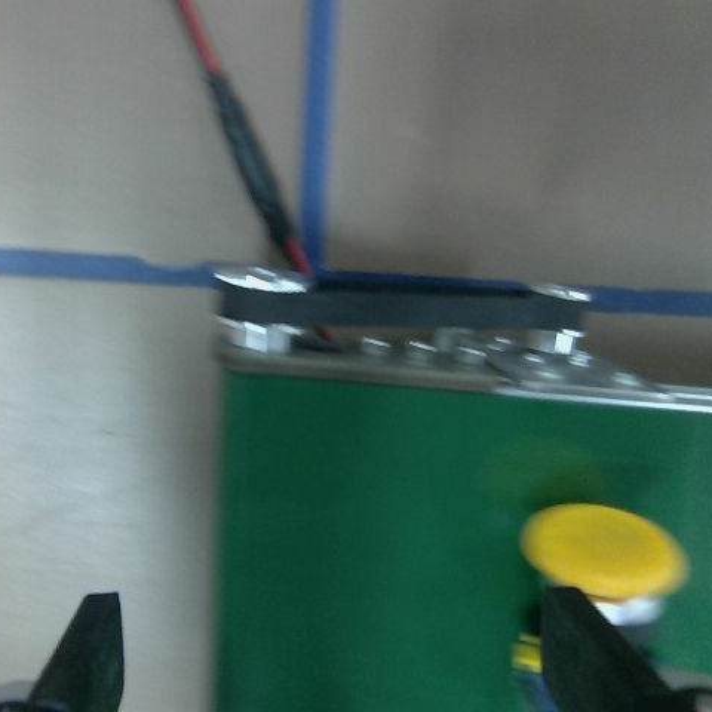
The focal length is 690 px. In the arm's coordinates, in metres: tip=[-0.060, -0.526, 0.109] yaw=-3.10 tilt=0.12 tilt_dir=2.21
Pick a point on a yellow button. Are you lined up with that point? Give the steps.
Yellow button: at (600, 549)
Spot straight below the gripper: (297, 491)
Gap right in the image: about 0.089 m
Gap up in the image: about -0.012 m
Image right, in the arm's axes = (cos(yaw), sin(yaw)) = (cos(-3.10), sin(-3.10)) = (-0.999, -0.042)
Image up, in the arm's axes = (-sin(yaw), cos(yaw)) = (0.042, -0.999)
Move = gap right * image right + gap up * image up = 0.089 * (-0.999, -0.042) + (-0.012) * (0.042, -0.999) = (-0.089, 0.008) m
New position = tip + move = (-0.060, -0.526) + (-0.089, 0.008) = (-0.149, -0.518) m
Distance to move = sqrt((-0.089)^2 + 0.008^2) = 0.089 m
Lined up (within 0.02 m)? 0.089 >= 0.02, so no
